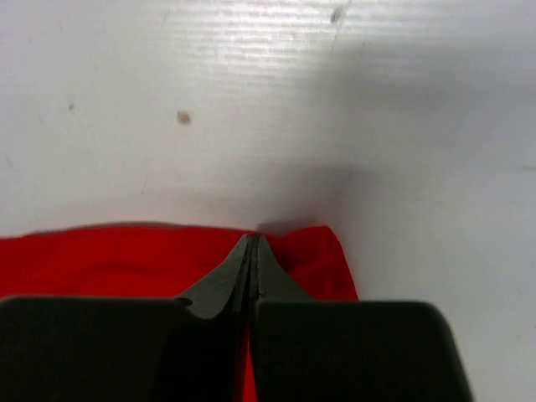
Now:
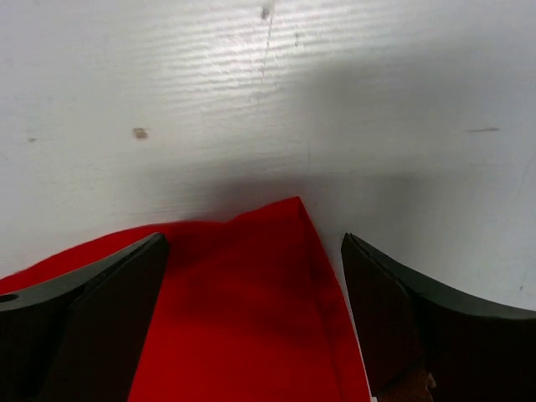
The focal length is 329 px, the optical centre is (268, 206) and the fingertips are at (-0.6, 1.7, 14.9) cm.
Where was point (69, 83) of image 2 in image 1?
[119, 55]
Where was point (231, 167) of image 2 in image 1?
[271, 166]
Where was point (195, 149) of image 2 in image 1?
[238, 143]
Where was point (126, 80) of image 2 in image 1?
[178, 61]
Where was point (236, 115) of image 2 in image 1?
[287, 114]
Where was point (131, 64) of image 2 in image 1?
[186, 45]
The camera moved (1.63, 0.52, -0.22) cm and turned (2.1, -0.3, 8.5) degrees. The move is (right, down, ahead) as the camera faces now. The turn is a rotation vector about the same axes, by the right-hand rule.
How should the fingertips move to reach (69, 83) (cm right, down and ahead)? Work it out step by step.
In image 1: (119, 55)
Lens distortion: small
Corrected for the turn = (119, 55) rotated by (-2.1, 0.3, -8.5) degrees = (104, 93)
Parallax in x = 104 - 69 = 35 px
Pixels from centre = 104 - 268 = -164 px
Depth = (focal length * move right - pixels from centre * move ahead) / parallax = (329 * 1.63 - (-164) * (-0.22)) / 35 = (536.27 - 36.08) / 35 = 500.19 / 35 = 14.3 cm
Right of the camera = (x - centre x) * depth / focal length = (69 - 268) * 14.3 / 329 = -8.6 cm
Down from the camera = (y - centre y) * depth / focal length = (83 - 206) * 14.3 / 329 = -5.3 cm
From the fingertips = (right, down, depth) - fingertips = (-8.6, -5.3, 14.3) - (-0.6, 1.7, 14.9) = (-8.0, -7.0, -0.6) cm
Between the fingers? no
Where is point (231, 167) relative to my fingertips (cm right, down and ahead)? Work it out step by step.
In image 1: (271, 166)
Lens distortion: small
Corrected for the turn = (271, 166) rotated by (-2.1, 0.3, -8.5) degrees = (268, 178)
Parallax in x = 268 - 231 = 37 px
Pixels from centre = 268 - 268 = 0 px
Depth = (focal length * move right - pixels from centre * move ahead) / parallax = (329 * 1.63 - 0 * (-0.22)) / 37 = (536.27 - 0) / 37 = 536.27 / 37 = 14.5 cm
Right of the camera = (x - centre x) * depth / focal length = (231 - 268) * 14.5 / 329 = -1.6 cm
Down from the camera = (y - centre y) * depth / focal length = (167 - 206) * 14.5 / 329 = -1.7 cm
From the fingertips = (right, down, depth) - fingertips = (-1.6, -1.7, 14.5) - (-0.6, 1.7, 14.9) = (-1.0, -3.4, -0.4) cm
Between the fingers? no
